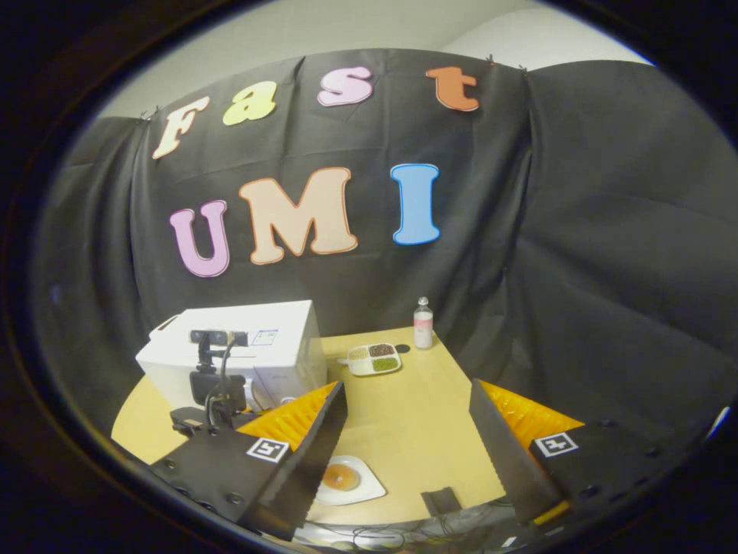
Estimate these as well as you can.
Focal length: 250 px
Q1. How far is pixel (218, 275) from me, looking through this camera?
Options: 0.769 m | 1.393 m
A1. 0.769 m

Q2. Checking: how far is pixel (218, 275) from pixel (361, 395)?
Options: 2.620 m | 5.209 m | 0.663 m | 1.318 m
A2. 0.663 m

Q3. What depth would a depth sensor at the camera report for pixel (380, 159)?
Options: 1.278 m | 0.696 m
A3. 0.696 m

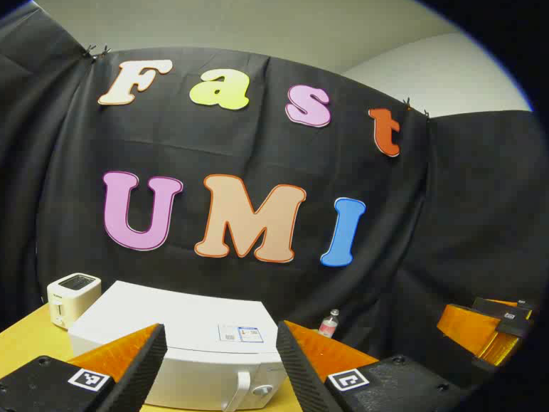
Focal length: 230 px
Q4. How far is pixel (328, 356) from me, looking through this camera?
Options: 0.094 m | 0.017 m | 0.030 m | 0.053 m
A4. 0.094 m

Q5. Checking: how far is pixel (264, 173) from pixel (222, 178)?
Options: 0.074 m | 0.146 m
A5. 0.146 m

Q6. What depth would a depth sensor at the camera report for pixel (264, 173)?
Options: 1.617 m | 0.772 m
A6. 0.772 m

